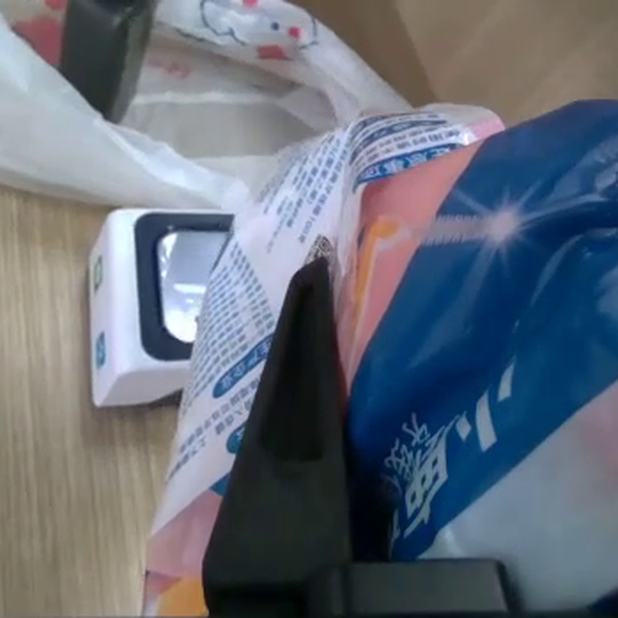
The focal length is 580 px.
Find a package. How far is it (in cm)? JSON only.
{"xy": [602, 303], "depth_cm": 5.3}
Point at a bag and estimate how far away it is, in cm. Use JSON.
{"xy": [254, 82], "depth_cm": 45.7}
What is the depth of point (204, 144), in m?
0.412
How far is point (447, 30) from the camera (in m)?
0.558
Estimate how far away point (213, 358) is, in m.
0.138
